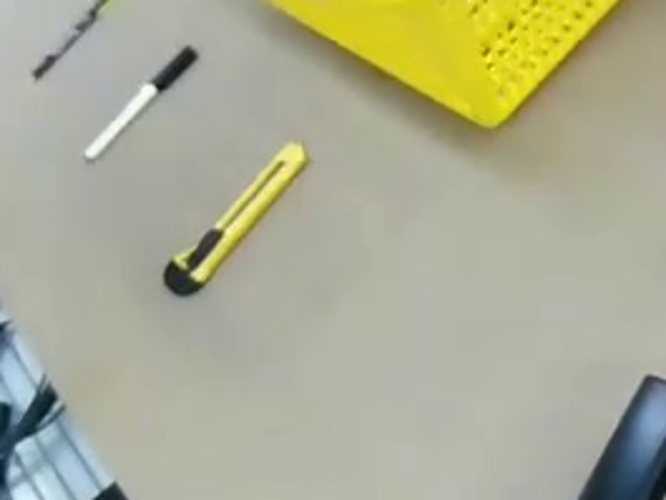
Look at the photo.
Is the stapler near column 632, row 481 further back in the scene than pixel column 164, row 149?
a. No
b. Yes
a.
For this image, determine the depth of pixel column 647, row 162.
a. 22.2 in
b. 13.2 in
a.
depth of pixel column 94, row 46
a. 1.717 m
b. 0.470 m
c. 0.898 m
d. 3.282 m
c.
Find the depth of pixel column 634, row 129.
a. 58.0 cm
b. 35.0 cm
a.
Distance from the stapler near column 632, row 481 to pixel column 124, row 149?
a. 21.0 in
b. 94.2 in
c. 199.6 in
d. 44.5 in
a.
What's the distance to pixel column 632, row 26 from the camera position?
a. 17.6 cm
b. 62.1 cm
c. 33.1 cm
b.
